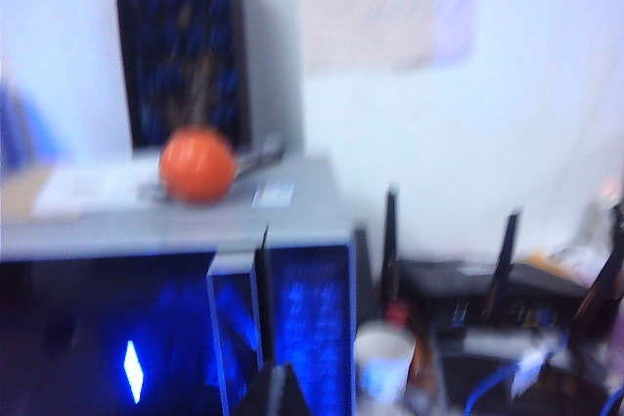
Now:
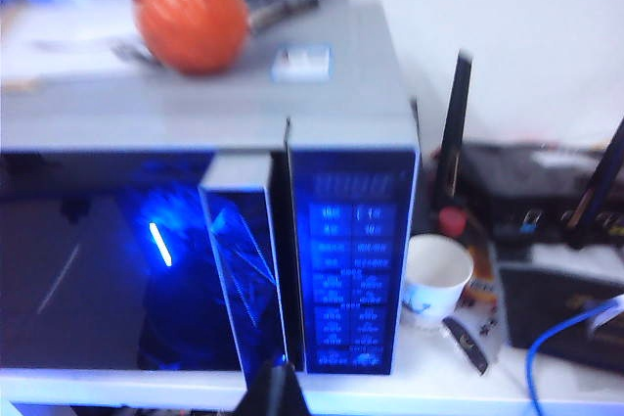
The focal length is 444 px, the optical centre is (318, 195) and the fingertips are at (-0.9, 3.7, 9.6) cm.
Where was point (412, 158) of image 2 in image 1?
[348, 250]
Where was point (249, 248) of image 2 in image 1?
[240, 318]
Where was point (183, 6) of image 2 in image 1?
[194, 159]
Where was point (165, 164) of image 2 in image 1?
[179, 262]
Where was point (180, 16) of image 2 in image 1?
[191, 165]
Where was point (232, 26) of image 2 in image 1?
[225, 172]
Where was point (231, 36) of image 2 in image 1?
[224, 178]
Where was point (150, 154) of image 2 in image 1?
[169, 255]
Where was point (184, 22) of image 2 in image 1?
[194, 169]
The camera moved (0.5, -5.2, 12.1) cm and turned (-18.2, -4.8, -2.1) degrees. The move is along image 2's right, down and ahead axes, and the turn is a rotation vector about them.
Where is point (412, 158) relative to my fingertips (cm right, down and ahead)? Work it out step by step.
In image 1: (348, 250)
Lens distortion: small
Corrected for the turn = (348, 250) rotated by (18.2, 4.8, 2.1) degrees = (387, 109)
Shift in y = 109 - 158 = -49 px
Pixels from centre = 109 - 195 = -86 px
Depth = (focal length · move down - pixels from centre · move ahead) / shift = (444 · (-5.2) - (-86) · 12.1) / (-49) = (-2308.8 - (-1040.6)) / (-49) = -1268.2 / (-49) = 25.9 cm
Right of the camera = (x - centre x) · depth / focal length = (412 - 318) · 25.9 / 444 = 5.5 cm
Down from the camera = (y - centre y) · depth / focal length = (158 - 195) · 25.9 / 444 = -2.2 cm
From the fingertips = (right, down, depth) - fingertips = (5.5, -2.2, 25.9) - (-0.9, 3.7, 9.6) = (6.4, -5.9, 16.3) cm
Between the fingers? no
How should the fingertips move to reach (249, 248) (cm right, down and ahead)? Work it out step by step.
In image 1: (240, 318)
Lens distortion: small
Corrected for the turn = (240, 318) rotated by (18.2, 4.8, 2.1) degrees = (278, 171)
Shift in y = 171 - 248 = -77 px
Pixels from centre = 171 - 195 = -24 px
Depth = (focal length · move down - pixels from centre · move ahead) / shift = (444 · (-5.2) - (-24) · 12.1) / (-77) = (-2308.8 - (-290.4)) / (-77) = -2018.4 / (-77) = 26.2 cm
Right of the camera = (x - centre x) · depth / focal length = (249 - 318) · 26.2 / 444 = -4.1 cm
Down from the camera = (y - centre y) · depth / focal length = (248 - 195) · 26.2 / 444 = 3.1 cm
From the fingertips = (right, down, depth) - fingertips = (-4.1, 3.1, 26.2) - (-0.9, 3.7, 9.6) = (-3.2, -0.6, 16.6) cm
Between the fingers? no
